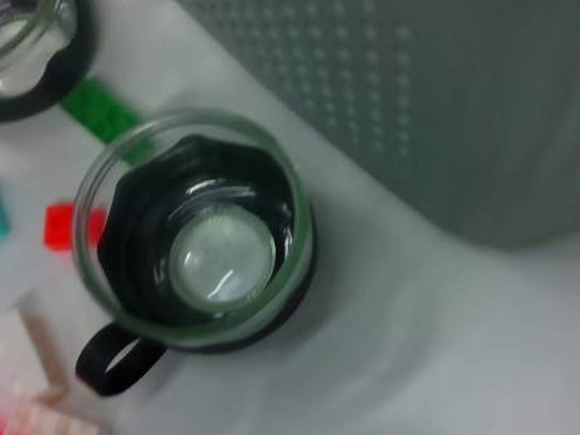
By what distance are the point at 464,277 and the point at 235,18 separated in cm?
11.5

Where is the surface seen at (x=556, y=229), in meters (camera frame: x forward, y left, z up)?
(0.244, -0.086, -0.004)

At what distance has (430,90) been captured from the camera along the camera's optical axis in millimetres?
174

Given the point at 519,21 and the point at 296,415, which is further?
the point at 296,415

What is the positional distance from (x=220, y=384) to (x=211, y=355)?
10 millimetres

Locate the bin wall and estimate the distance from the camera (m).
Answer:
[482, 67], 0.151 m

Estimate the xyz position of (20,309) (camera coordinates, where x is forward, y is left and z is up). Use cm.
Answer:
(27.8, 9.9, -3.4)

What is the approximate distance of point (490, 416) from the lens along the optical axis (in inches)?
9.58

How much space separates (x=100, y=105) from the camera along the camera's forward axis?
0.957 ft

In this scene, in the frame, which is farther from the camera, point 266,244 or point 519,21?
point 266,244

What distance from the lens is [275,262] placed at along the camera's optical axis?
0.875 ft

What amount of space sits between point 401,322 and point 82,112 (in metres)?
0.144

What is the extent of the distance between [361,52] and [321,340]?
0.111 m

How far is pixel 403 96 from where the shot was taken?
189 mm

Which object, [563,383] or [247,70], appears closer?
[563,383]

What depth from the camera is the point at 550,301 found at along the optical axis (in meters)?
0.252

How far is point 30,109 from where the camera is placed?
0.287 metres

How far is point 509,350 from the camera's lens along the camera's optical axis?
0.249m
